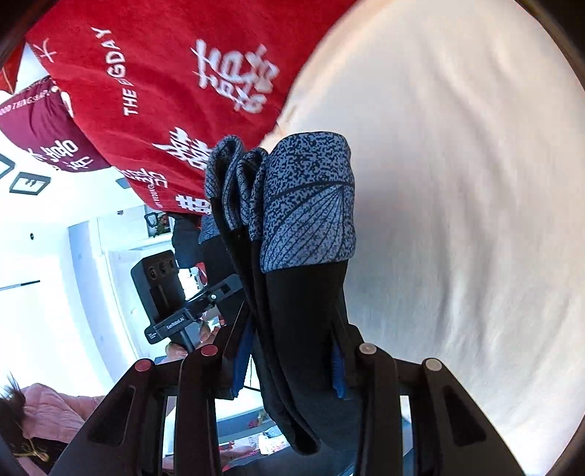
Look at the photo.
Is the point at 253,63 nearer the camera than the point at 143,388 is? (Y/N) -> N.
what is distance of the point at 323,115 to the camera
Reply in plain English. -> 0.249 m.
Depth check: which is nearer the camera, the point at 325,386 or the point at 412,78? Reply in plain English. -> The nearer one is the point at 325,386.
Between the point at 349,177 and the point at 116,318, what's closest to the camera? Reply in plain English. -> Looks like the point at 349,177.
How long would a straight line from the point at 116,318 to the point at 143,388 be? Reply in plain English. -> 3.848 m
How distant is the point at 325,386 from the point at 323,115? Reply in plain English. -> The distance is about 0.273 m.
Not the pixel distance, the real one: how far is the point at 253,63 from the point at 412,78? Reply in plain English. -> I'd say 0.222 m.
